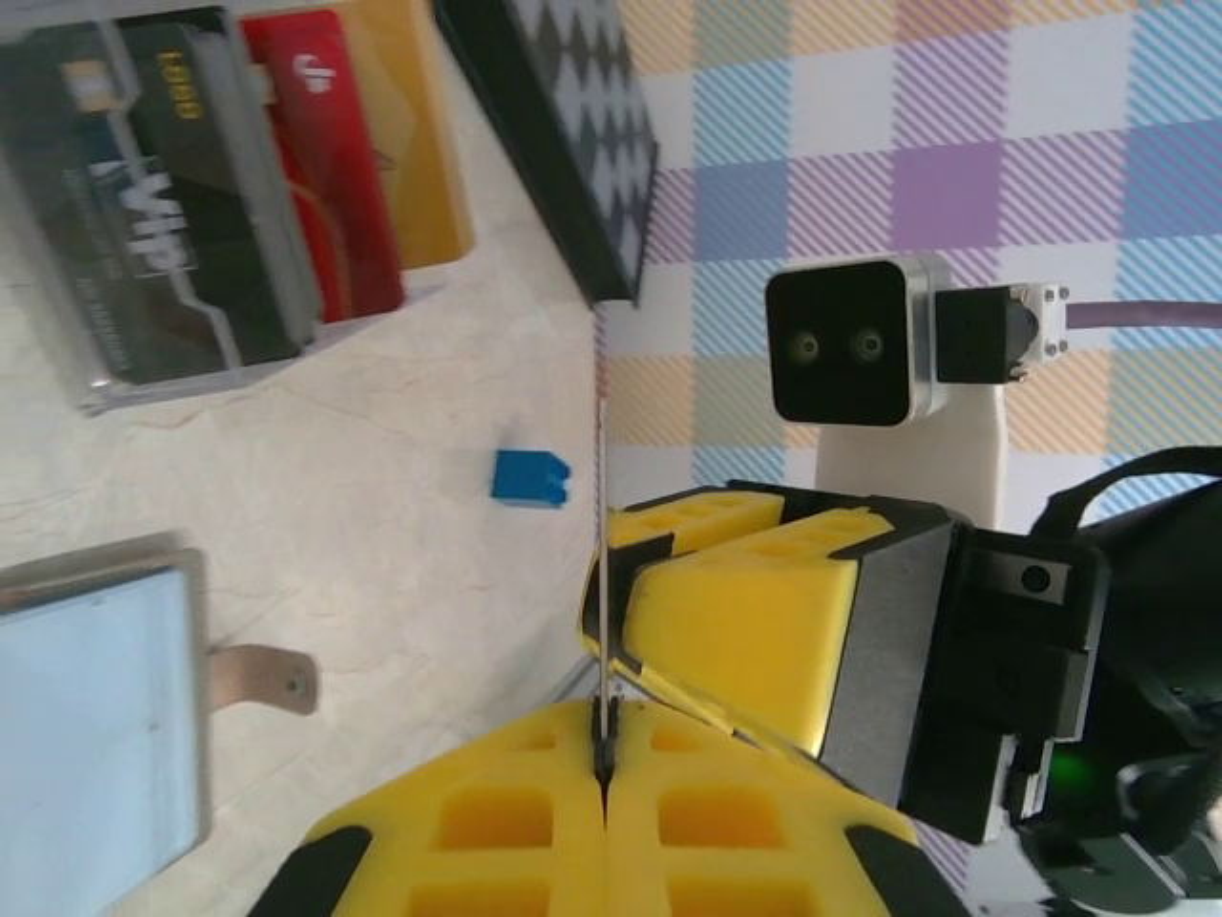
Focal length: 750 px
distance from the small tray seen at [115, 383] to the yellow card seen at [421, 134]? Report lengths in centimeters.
12.6 centimetres

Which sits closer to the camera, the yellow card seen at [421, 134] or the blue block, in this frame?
The yellow card

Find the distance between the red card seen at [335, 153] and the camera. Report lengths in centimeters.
23.6 centimetres

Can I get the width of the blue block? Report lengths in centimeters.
4.8 centimetres

